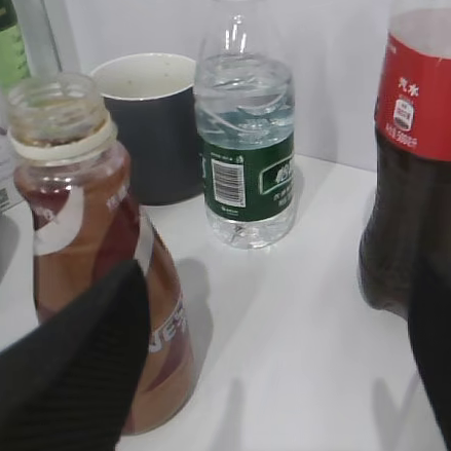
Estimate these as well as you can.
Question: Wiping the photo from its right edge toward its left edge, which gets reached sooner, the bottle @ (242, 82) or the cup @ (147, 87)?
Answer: the bottle

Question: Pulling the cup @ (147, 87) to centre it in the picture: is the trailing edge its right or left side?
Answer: left

